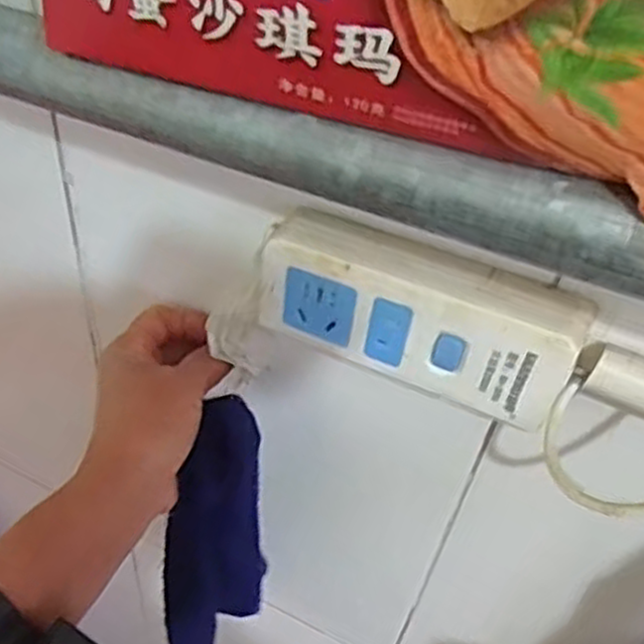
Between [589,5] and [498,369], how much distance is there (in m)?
0.15

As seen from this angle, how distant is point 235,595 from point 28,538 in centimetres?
21.7

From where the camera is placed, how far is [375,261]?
33.7cm

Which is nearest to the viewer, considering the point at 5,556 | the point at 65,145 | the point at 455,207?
the point at 455,207

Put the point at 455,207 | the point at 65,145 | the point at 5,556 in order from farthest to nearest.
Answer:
the point at 65,145, the point at 5,556, the point at 455,207

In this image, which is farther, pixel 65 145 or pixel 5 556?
pixel 65 145

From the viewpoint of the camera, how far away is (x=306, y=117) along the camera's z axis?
0.28 meters

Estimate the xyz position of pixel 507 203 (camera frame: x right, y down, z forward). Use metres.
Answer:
(0.054, -0.033, 0.259)

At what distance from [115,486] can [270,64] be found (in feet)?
0.65

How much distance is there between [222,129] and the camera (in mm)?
287

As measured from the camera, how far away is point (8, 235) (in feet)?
2.65

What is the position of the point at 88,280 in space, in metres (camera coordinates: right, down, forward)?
(-0.142, -0.024, 0.459)

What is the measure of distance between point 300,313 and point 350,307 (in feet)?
0.09

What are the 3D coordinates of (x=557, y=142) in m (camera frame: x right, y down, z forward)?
(0.062, -0.047, 0.242)

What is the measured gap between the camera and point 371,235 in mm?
348

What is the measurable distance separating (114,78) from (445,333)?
0.16 meters

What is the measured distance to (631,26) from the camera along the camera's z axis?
0.683ft

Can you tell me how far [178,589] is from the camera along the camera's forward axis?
0.45 metres

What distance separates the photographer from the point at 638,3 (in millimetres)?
204

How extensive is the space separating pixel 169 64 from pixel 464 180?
0.11 m

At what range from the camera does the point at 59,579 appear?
0.33 metres
